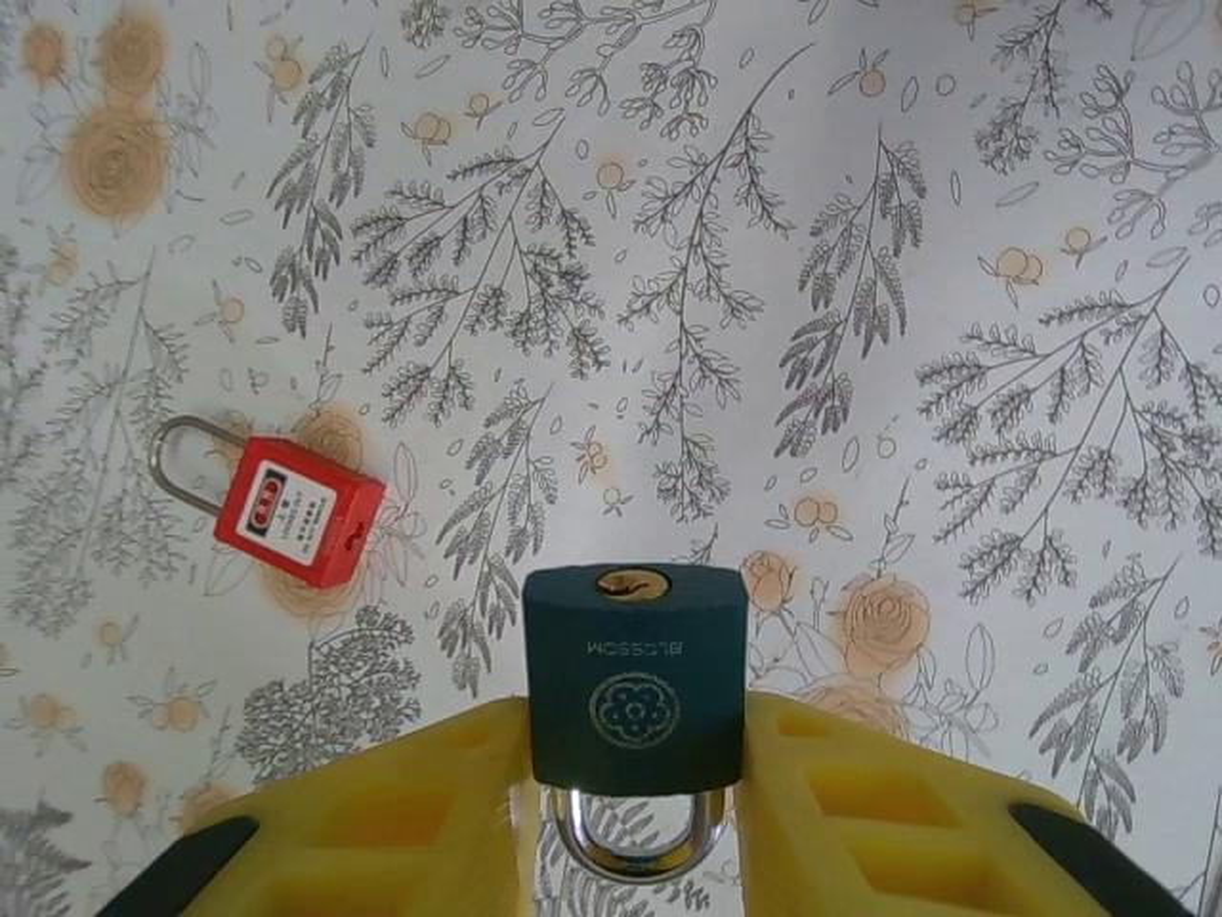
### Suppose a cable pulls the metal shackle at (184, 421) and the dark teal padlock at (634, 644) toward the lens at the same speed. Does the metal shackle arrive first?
no

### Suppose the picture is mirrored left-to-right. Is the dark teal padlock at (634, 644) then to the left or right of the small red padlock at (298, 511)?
left

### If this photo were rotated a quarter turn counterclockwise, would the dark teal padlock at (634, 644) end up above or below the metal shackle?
above

